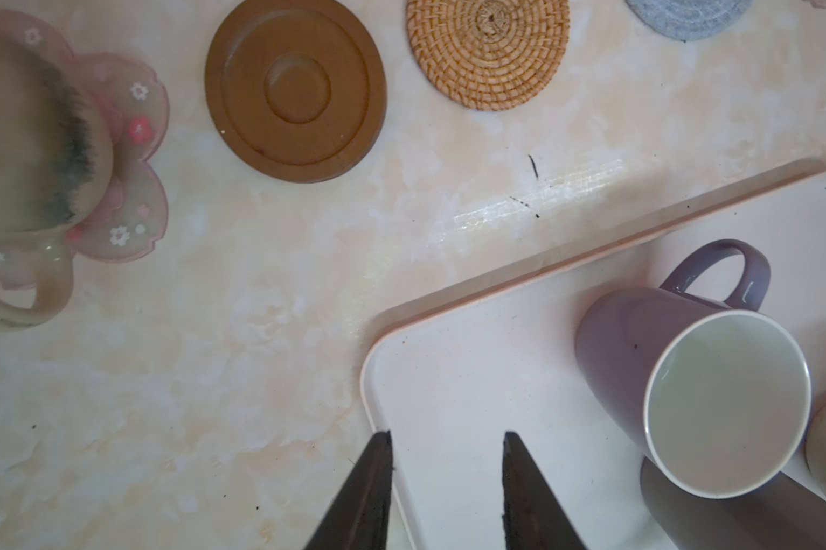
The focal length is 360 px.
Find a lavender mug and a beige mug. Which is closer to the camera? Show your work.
Lavender mug: pixel (649, 348), depth ~ 17.8 cm
Beige mug: pixel (24, 142), depth ~ 15.7 cm
Depths: 15.7 < 17.8
Answer: beige mug
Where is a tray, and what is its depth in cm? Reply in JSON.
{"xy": [473, 373], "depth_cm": 25.1}
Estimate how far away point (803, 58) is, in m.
0.262
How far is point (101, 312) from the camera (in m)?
0.231
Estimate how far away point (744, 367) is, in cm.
20.2
